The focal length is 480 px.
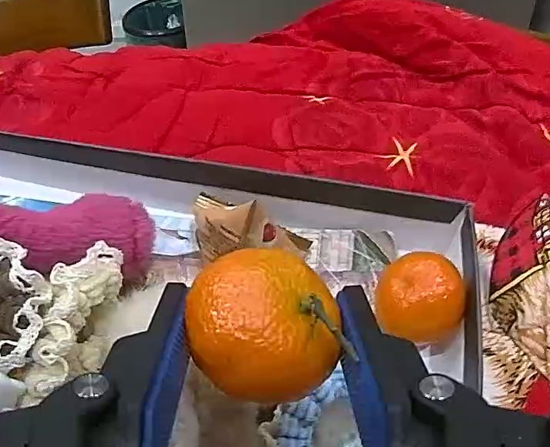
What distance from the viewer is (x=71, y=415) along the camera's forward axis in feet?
0.234

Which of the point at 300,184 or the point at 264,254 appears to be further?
the point at 300,184

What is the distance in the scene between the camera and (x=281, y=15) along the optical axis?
1080 mm

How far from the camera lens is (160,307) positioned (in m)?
0.108

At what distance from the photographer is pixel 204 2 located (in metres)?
1.071

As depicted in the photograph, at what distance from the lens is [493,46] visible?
1.042 feet

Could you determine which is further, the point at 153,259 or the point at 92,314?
the point at 153,259

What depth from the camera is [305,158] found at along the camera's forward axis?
27.3 cm

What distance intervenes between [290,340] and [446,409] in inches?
1.47

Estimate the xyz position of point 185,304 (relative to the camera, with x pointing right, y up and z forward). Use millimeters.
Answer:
(-21, -20, 112)

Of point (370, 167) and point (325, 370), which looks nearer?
point (325, 370)

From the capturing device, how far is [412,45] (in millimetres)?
315

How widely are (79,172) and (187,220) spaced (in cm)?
6.6

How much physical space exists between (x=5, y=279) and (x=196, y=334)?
77 millimetres

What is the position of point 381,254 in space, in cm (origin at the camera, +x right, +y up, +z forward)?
(4.9, -1.5, 21.7)

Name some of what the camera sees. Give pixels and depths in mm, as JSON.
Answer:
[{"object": "smaller orange", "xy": [420, 296], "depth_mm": 177}, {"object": "red blanket", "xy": [349, 93], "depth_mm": 312}, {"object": "shallow box", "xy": [465, 254], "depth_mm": 194}, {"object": "large orange", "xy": [261, 323], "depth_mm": 101}]

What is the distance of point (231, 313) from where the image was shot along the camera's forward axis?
0.335 ft

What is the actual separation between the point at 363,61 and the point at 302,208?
15.0cm
